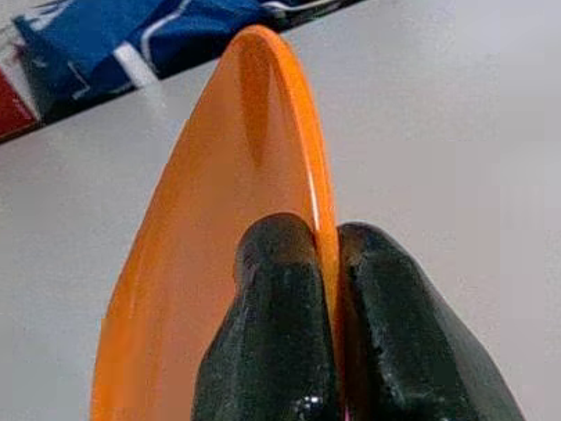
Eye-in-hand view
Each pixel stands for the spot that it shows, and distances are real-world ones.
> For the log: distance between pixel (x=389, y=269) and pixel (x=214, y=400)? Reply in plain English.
Measured point to point, pixel (x=389, y=269) and pixel (x=214, y=400) are 30 mm apart.
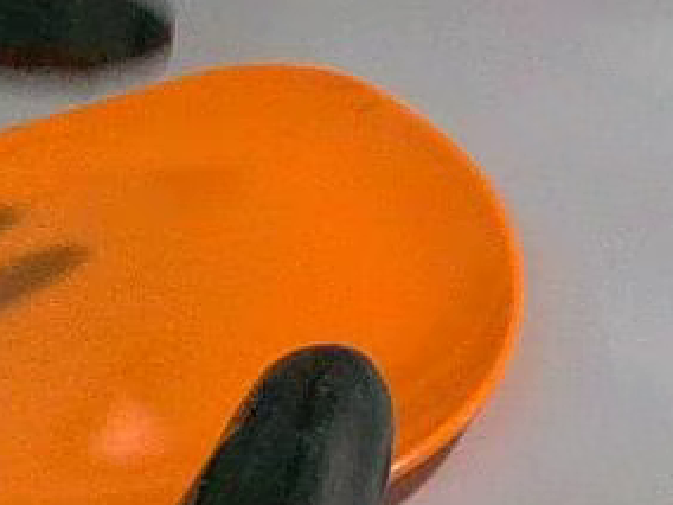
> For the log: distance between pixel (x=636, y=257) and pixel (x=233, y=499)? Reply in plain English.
Measured point to point, pixel (x=636, y=257) and pixel (x=233, y=499) are 206 mm apart.
